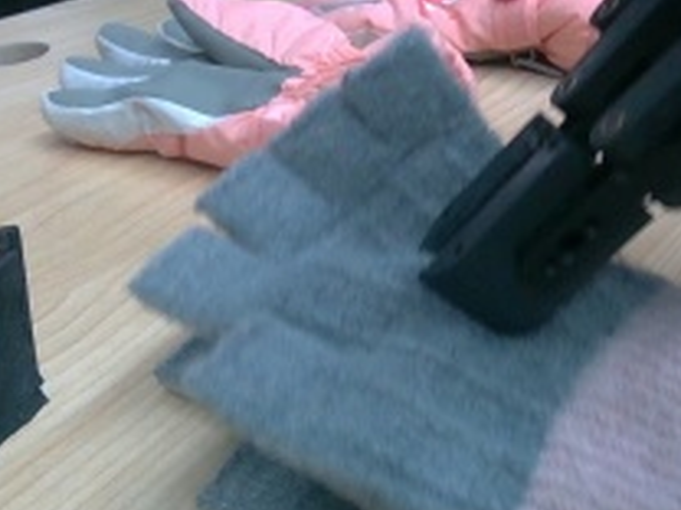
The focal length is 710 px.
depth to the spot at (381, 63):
16.9 cm
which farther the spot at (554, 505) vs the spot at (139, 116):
the spot at (139, 116)
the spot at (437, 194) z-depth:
17.3 cm
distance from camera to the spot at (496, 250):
14.5 cm
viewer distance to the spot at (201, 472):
17.1 cm
